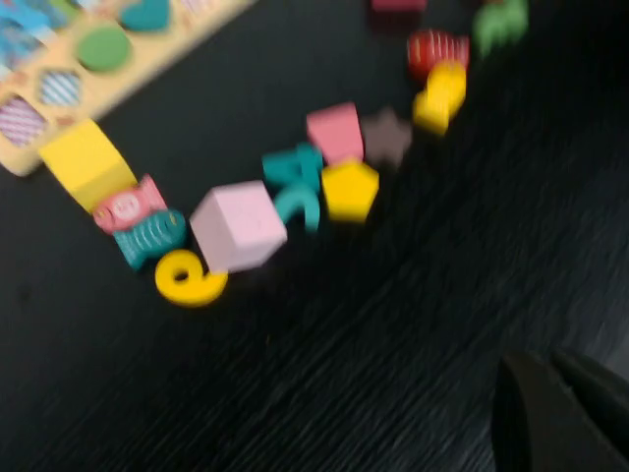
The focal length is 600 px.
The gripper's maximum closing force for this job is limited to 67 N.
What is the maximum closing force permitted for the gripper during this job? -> The maximum permitted closing force is 67 N.
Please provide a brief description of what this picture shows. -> The picture shows a number of small, colourful toy pieces and blocks scattered on a dark surface, with part of a light-coloured board holding patterned shapes at the upper left.
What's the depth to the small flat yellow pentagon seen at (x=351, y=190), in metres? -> About 0.357 metres.
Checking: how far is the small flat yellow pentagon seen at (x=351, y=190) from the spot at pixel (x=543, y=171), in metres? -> About 0.124 metres.
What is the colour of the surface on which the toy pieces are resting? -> The surface is black.
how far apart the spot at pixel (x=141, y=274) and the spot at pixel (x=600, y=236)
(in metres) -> About 0.276 metres.
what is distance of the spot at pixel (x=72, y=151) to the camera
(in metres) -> About 0.353 metres.
